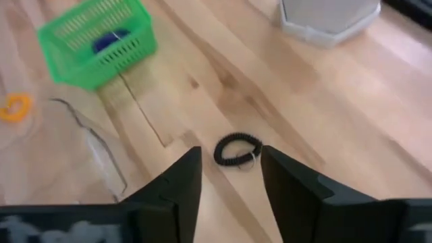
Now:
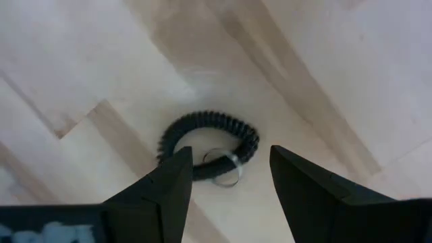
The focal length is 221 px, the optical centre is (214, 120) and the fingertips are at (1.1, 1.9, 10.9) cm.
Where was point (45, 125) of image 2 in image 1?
[159, 141]
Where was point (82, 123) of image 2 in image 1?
[177, 140]
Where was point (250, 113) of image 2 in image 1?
[257, 133]
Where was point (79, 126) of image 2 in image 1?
[175, 141]
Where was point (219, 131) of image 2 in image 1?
[242, 142]
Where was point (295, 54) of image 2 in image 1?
[277, 111]
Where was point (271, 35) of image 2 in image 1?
[267, 104]
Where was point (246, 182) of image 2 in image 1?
[257, 168]
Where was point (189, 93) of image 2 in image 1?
[230, 126]
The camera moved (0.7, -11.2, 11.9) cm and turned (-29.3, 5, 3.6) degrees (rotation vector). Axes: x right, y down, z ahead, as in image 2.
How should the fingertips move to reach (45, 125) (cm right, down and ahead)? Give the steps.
Same point in image 1: (159, 141)
Lens distortion: small
With the camera's turn undone = (159, 141) rotated by (29.3, -5, -3.6) degrees = (130, 26)
Parallax in y = 26 - 125 = -99 px
Pixels from centre = 26 - 120 = -94 px
Depth = (focal length * move down - pixels from centre * move ahead) / parallax = (221 * (-11.2) - (-94) * 11.9) / (-99) = (-2475.2 - (-1118.6)) / (-99) = -1356.6 / (-99) = 13.7 cm
Right of the camera: about -10.7 cm
Down from the camera: about 0.4 cm
Offset = (right, down, depth) - fingertips = (-10.7, 0.4, 13.7) - (1.1, 1.9, 10.9) = (-11.8, -1.5, 2.8) cm
Between the fingers? no
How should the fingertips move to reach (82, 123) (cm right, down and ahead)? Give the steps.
Same point in image 1: (177, 140)
Lens distortion: small
With the camera's turn undone = (177, 140) rotated by (29.3, -5, -3.6) degrees = (150, 24)
Parallax in y = 24 - 123 = -99 px
Pixels from centre = 24 - 120 = -96 px
Depth = (focal length * move down - pixels from centre * move ahead) / parallax = (221 * (-11.2) - (-96) * 11.9) / (-99) = (-2475.2 - (-1142.4)) / (-99) = -1332.8 / (-99) = 13.5 cm
Right of the camera = (x - centre x) * depth / focal length = (82 - 214) * 13.5 / 221 = -8.1 cm
Down from the camera = (y - centre y) * depth / focal length = (123 - 120) * 13.5 / 221 = 0.2 cm
Offset = (right, down, depth) - fingertips = (-8.1, 0.2, 13.5) - (1.1, 1.9, 10.9) = (-9.2, -1.7, 2.6) cm
Between the fingers? no
